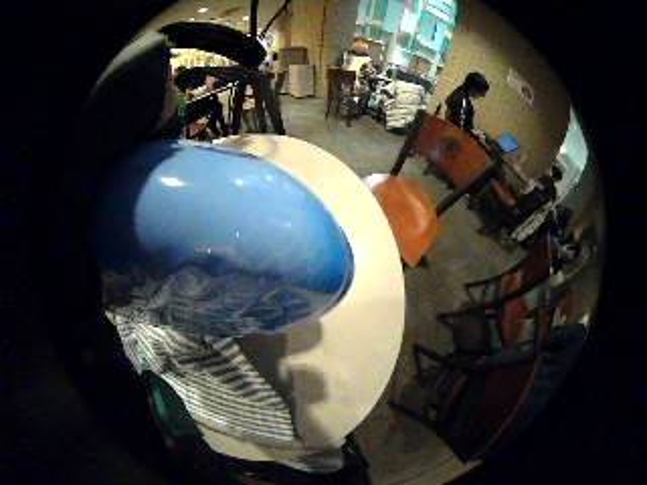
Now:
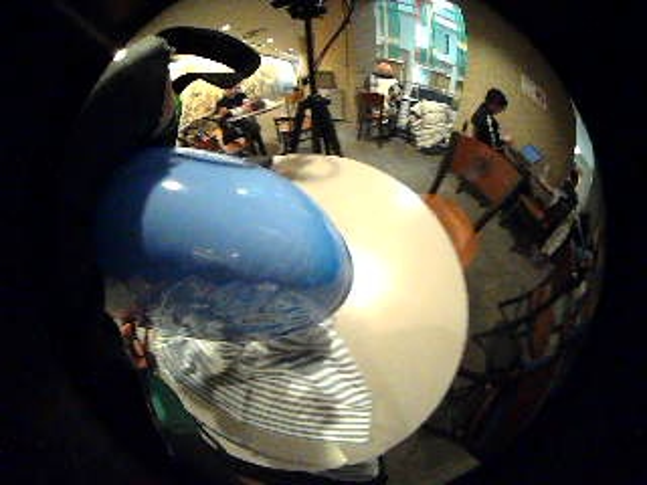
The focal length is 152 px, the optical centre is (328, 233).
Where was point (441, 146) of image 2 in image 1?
[411, 126]
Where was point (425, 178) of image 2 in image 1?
[391, 158]
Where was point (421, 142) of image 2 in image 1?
[392, 122]
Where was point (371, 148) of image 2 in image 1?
[339, 126]
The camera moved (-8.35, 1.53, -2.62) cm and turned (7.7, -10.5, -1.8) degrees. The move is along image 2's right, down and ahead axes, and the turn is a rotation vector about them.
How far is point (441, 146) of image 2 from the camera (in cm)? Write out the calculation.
Match in image 1: (411, 126)
Lens distortion: too large to triangulate
Depth by eye ≈ 195.8 cm
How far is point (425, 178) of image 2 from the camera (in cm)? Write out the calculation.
Match in image 1: (391, 158)
Lens distortion: too large to triangulate
Depth by eye ≈ 166.7 cm
